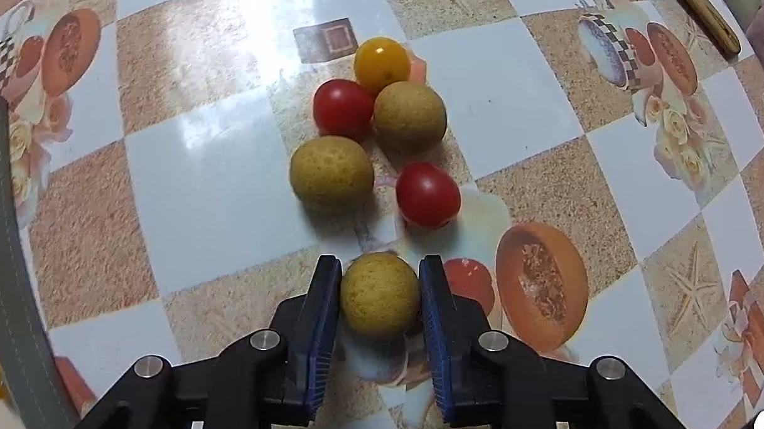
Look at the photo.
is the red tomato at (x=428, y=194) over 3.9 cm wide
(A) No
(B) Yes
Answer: A
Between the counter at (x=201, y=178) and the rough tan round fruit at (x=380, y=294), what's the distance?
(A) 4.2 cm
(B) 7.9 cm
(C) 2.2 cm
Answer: B
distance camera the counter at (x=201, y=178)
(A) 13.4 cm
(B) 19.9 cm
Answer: A
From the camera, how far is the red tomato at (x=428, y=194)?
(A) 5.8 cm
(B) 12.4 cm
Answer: B
